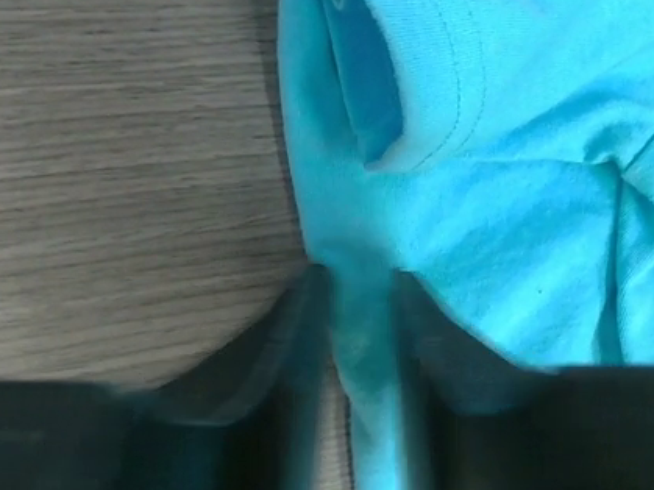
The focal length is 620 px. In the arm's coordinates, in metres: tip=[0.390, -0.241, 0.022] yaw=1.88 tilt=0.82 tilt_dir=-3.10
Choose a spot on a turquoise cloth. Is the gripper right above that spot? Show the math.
Turquoise cloth: at (554, 36)
Spot straight below the gripper: (355, 281)
Gap right in the picture: about 0.038 m
Gap up in the picture: about 0.057 m
Picture right, in the arm's axes = (cos(yaw), sin(yaw)) = (cos(1.88), sin(1.88)) = (-0.304, 0.953)
Picture up, in the arm's axes = (-sin(yaw), cos(yaw)) = (-0.953, -0.304)
Move = gap right * picture right + gap up * picture up = 0.038 * (-0.304, 0.953) + 0.057 * (-0.953, -0.304) = (-0.066, 0.019) m
Target = tip + move = (0.390, -0.241) + (-0.066, 0.019) = (0.324, -0.222) m
Length of the move = sqrt((-0.066)^2 + 0.019^2) = 0.069 m
Lined up (within 0.02 m)? 0.069 >= 0.02, so no
